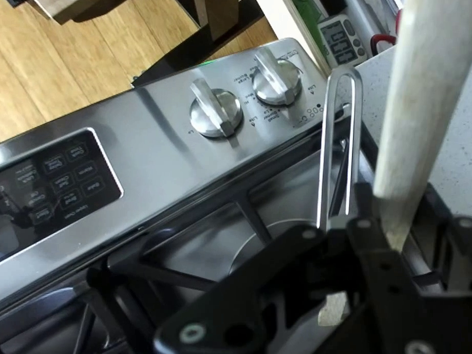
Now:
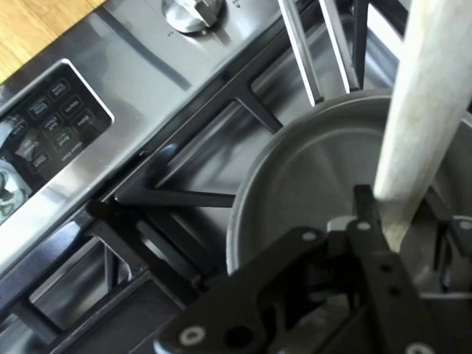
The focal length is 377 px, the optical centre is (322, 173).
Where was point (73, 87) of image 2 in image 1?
[91, 153]
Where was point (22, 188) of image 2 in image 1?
[18, 237]
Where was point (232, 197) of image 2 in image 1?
[211, 283]
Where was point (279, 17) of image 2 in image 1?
[283, 142]
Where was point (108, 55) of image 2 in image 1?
[131, 134]
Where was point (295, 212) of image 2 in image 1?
hidden
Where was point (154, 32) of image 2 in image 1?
[178, 126]
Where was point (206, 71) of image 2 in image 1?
[213, 170]
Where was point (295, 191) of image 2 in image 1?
hidden
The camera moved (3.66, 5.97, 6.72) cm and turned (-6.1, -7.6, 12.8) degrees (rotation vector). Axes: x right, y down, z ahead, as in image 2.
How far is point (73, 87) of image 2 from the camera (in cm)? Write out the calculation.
In image 1: (91, 153)
Lens distortion: small
Without the rotation = (91, 153) rotated by (6.1, 7.6, -12.8) degrees = (151, 159)
Parallax in x = 151 − 73 = 78 px
Pixels from centre = 151 − 322 = -171 px
Depth = (focal length × move right − pixels from centre × move ahead) / parallax = (377 × 3.66 − (-171) × 6.72) / 78 = (1379.82 − (-1149.12)) / 78 = 2528.94 / 78 = 32.4 cm
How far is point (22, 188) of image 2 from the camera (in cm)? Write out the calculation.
In image 1: (18, 237)
Lens distortion: small
Without the rotation = (18, 237) rotated by (6.1, 7.6, -12.8) degrees = (112, 246)
Parallax in x = 112 − 22 = 90 px
Pixels from centre = 112 − 322 = -210 px
Depth = (focal length × move right − pixels from centre × move ahead) / parallax = (377 × 3.66 − (-210) × 6.72) / 90 = (1379.82 − (-1411.2)) / 90 = 2791.02 / 90 = 31.0 cm
